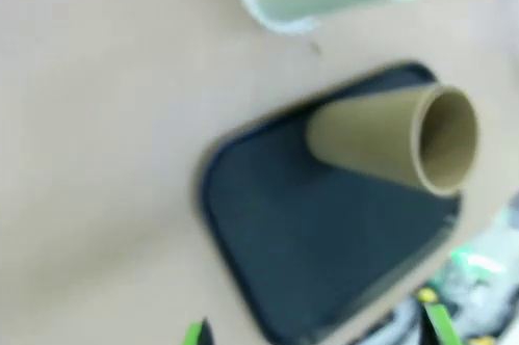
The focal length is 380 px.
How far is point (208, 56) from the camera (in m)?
0.33
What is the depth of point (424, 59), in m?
0.46
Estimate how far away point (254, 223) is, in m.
0.37
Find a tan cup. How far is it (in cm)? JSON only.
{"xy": [413, 138], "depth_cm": 25.9}
